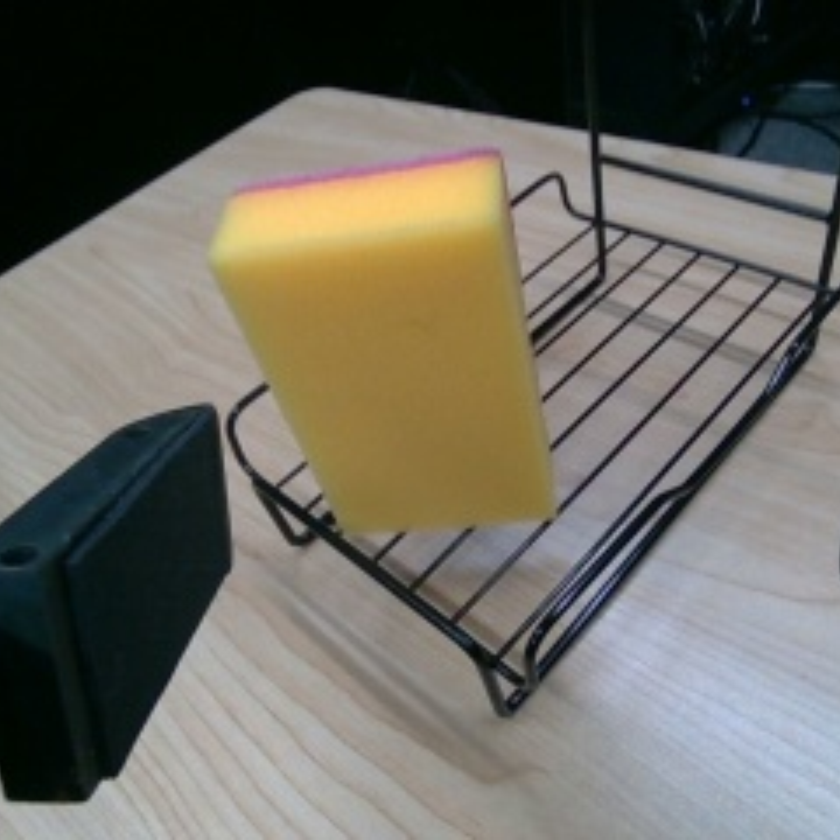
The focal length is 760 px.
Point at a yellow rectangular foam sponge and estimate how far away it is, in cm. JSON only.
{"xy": [365, 253], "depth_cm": 16.9}
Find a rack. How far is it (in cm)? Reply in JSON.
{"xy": [673, 323], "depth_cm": 34.0}
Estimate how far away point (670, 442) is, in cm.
29.4
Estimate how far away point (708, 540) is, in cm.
26.1
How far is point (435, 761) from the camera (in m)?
0.227
